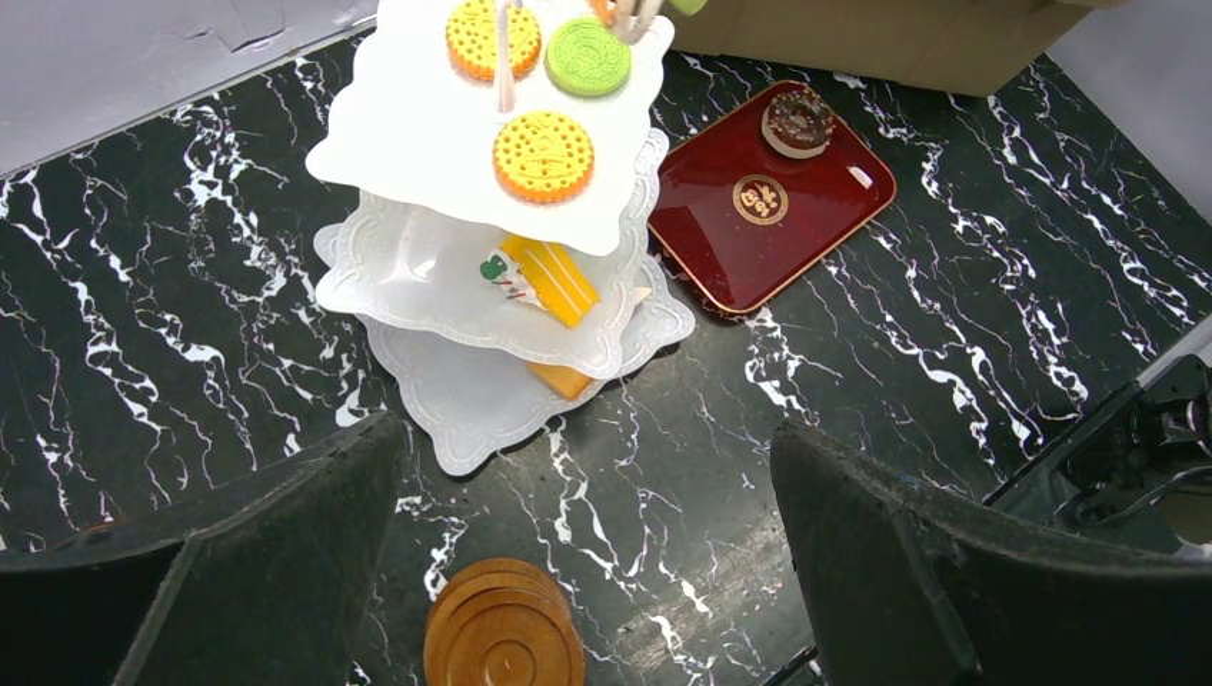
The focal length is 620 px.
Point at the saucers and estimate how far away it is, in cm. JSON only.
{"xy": [503, 636], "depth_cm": 44.0}
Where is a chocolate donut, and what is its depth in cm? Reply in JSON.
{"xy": [798, 122], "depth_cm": 60.7}
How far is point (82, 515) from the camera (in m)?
0.464
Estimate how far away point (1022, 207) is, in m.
0.638
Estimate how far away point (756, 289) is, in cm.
57.3
